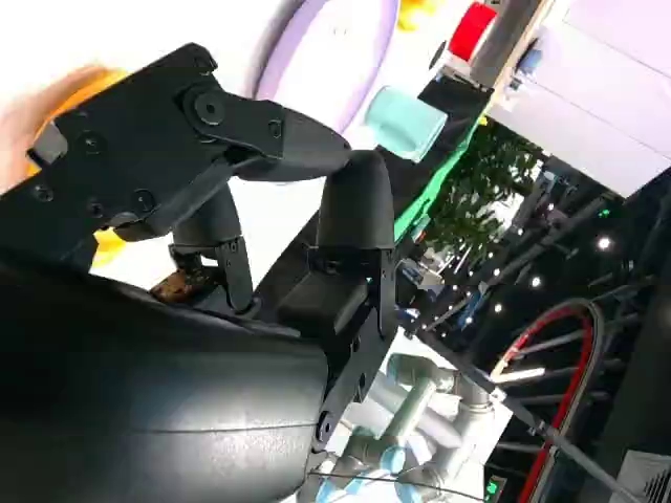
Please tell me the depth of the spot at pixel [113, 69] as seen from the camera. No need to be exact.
about 19 cm
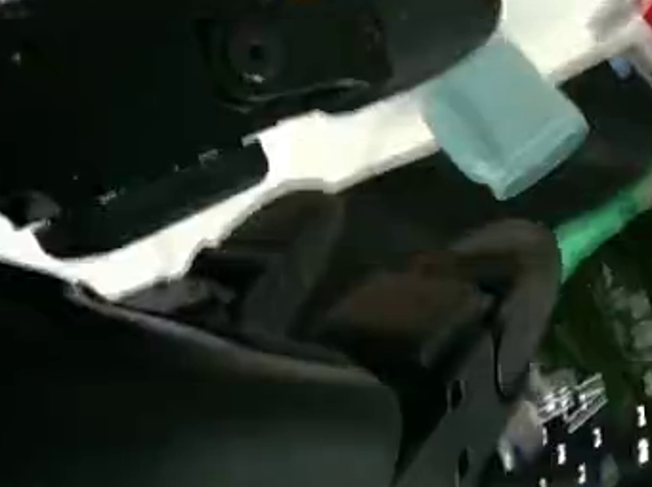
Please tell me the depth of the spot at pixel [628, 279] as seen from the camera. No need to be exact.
about 400 cm
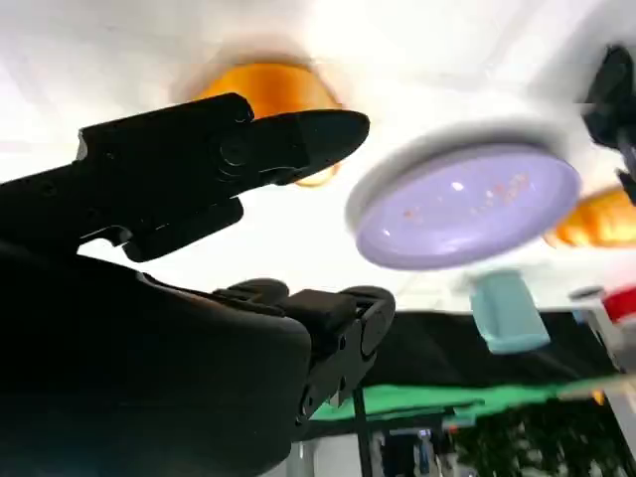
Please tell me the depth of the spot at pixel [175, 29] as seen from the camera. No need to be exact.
about 20 cm
